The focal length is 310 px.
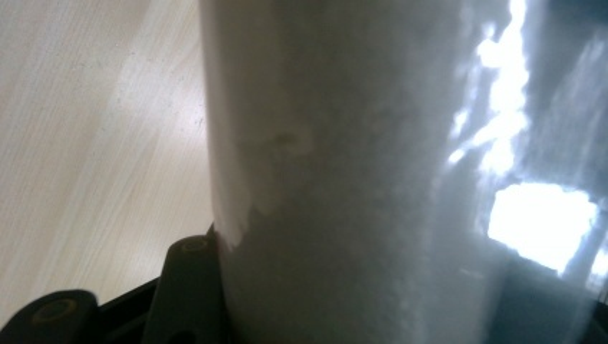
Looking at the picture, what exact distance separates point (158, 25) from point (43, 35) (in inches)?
3.43

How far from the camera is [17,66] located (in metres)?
0.138

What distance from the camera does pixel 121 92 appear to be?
0.677 feet

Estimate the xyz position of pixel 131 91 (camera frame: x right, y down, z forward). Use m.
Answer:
(-0.119, -0.056, 0.215)

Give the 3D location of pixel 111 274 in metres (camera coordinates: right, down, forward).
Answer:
(-0.168, 0.090, 0.271)

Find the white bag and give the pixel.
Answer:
(344, 164)

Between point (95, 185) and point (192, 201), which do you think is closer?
point (95, 185)

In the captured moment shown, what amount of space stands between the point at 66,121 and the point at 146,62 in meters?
0.072

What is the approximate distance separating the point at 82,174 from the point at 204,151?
0.604ft

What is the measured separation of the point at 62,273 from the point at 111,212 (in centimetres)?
5.0

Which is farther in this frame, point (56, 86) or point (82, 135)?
point (82, 135)

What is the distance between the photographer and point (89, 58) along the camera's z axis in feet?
0.565

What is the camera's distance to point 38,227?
17.8 centimetres

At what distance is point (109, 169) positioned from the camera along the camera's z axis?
0.727ft

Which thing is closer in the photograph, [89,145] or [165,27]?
[89,145]

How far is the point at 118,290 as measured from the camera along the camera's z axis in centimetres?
29.3

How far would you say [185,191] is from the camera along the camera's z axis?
36.6 cm

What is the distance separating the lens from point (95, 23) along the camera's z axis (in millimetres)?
168
